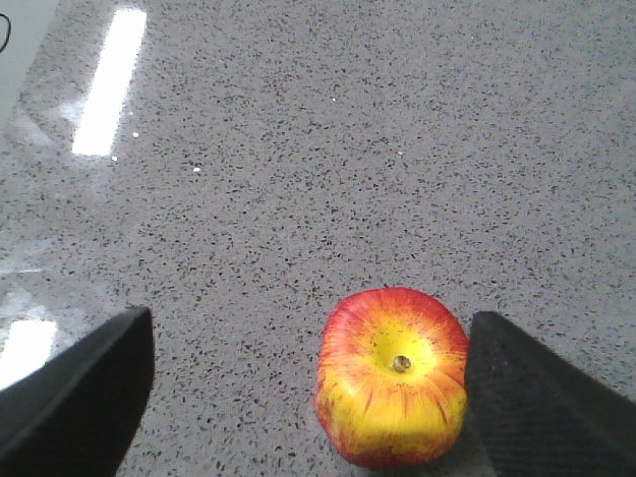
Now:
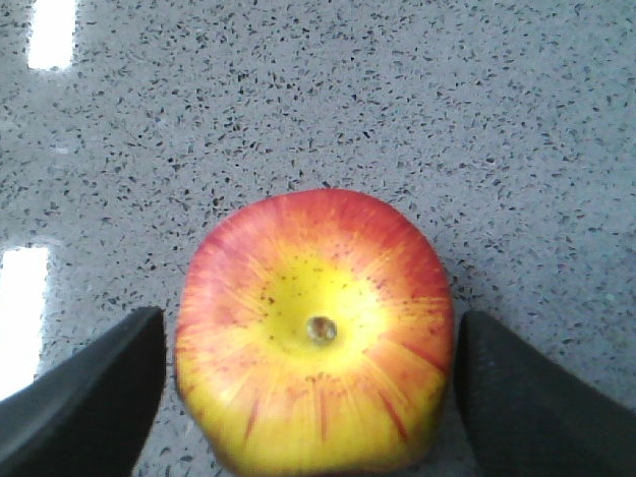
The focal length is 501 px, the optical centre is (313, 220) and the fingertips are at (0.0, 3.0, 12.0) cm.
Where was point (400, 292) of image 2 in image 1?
[444, 347]
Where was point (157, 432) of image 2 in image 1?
[274, 435]
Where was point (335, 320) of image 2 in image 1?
[409, 358]
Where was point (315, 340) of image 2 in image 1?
[399, 367]
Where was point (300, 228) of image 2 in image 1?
[391, 307]
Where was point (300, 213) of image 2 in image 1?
[391, 299]
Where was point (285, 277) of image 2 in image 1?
[382, 332]
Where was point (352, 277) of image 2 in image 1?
[419, 336]
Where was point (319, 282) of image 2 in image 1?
[400, 337]
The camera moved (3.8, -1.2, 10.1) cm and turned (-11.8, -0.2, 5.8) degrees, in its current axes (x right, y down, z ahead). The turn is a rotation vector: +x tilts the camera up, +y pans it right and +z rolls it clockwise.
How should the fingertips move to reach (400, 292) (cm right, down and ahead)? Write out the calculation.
Match in image 1: (444, 347)
Lens distortion: small
Without the rotation = (444, 347) rotated by (11.8, 0.2, -5.8) degrees = (449, 228)
Shift in y = 228 - 292 = -64 px
Pixels from centre = 228 - 220 = 8 px
Depth = (focal length * move down - pixels from centre * move ahead) / shift = (501 * (-1.2) - 8 * 10.1) / (-64) = (-601.2 - 80.8) / (-64) = -682 / (-64) = 10.7 cm
Right of the camera = (x - centre x) * depth / focal length = (400 - 313) * 10.7 / 501 = 1.9 cm
Down from the camera = (y - centre y) * depth / focal length = (292 - 220) * 10.7 / 501 = 1.5 cm
From the fingertips = (right, down, depth) - fingertips = (1.9, 1.5, 10.7) - (0.0, 3.0, 12.0) = (1.9, -1.5, -1.3) cm
Would the fingertips close on that exact spot? no
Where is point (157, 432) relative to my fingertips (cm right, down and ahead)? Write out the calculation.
Match in image 1: (274, 435)
Lens distortion: small
Without the rotation = (274, 435) rotated by (11.8, 0.2, -5.8) degrees = (294, 324)
Shift in x = 294 - 157 = 137 px
Pixels from centre = 294 - 313 = -19 px
Depth = (focal length * move right - pixels from centre * move ahead) / shift = (501 * 3.8 - (-19) * 10.1) / 137 = (1903.8 - (-191.9)) / 137 = 2095.7 / 137 = 15.3 cm
Right of the camera = (x - centre x) * depth / focal length = (157 - 313) * 15.3 / 501 = -4.8 cm
Down from the camera = (y - centre y) * depth / focal length = (432 - 220) * 15.3 / 501 = 6.5 cm
From the fingertips = (right, down, depth) - fingertips = (-4.8, 6.5, 15.3) - (0.0, 3.0, 12.0) = (-4.8, 3.5, 3.3) cm
Would the fingertips close on that exact spot? no
